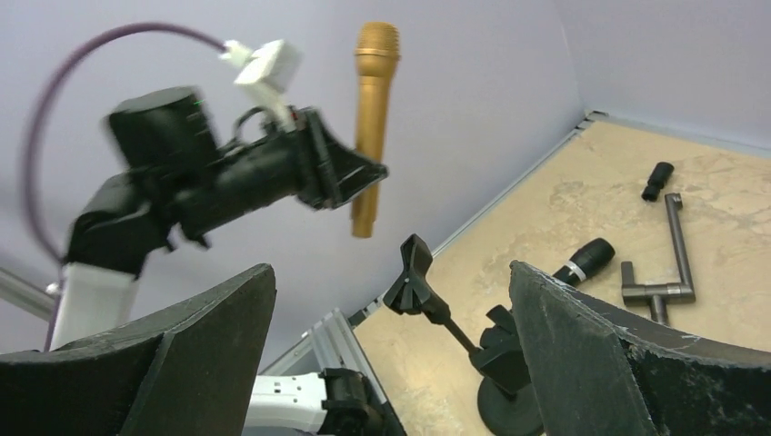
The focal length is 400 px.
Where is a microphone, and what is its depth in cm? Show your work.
Pixel: (593, 256)
Edges: (574, 253), (595, 274)
Size in pixels = √((595 − 574)² + (274 − 253)²) = 30 px
Physical size ≈ 4.4 cm
Depth = focal length × physical size / size in pixels = 400 × 4.4 / 30 = 58.7 cm
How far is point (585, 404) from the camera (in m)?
0.092
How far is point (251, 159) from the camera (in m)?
0.353
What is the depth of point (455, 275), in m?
0.776
